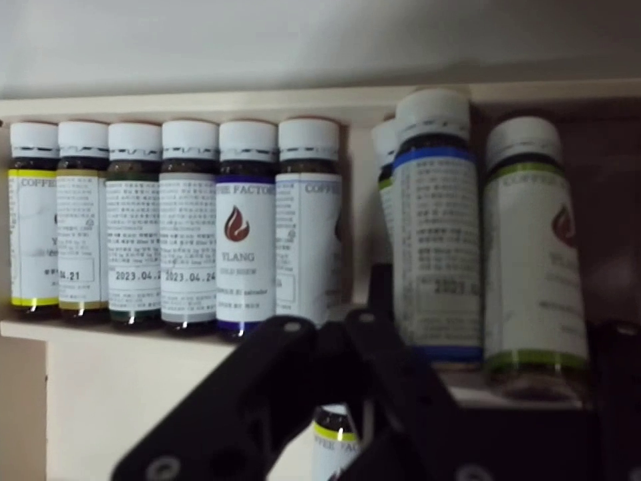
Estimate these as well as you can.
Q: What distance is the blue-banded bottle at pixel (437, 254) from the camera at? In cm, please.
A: ~13.1 centimeters
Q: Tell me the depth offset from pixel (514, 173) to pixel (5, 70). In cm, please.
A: ~10.3 centimeters
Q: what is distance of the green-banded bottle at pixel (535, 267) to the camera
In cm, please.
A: ~12.3 centimeters
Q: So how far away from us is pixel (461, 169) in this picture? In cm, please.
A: ~13.3 centimeters
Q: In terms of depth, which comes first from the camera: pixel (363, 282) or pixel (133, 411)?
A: Pixel (363, 282)
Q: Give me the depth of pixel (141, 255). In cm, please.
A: ~18.8 centimeters
